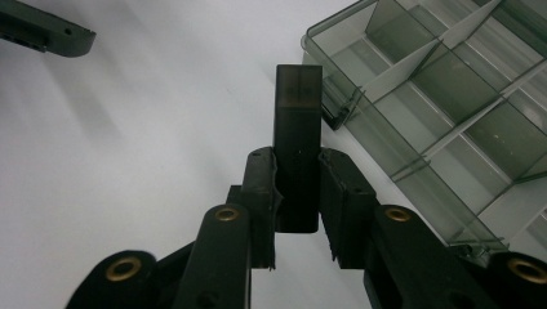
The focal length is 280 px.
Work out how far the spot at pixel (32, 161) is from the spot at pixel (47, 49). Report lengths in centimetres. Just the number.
7.5

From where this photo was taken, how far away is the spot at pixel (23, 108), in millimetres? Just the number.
186

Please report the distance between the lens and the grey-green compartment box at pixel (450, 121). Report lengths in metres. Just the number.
0.190

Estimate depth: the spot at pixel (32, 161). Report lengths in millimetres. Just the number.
173

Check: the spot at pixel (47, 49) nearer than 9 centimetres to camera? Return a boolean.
False

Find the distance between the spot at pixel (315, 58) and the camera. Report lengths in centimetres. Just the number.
16.4

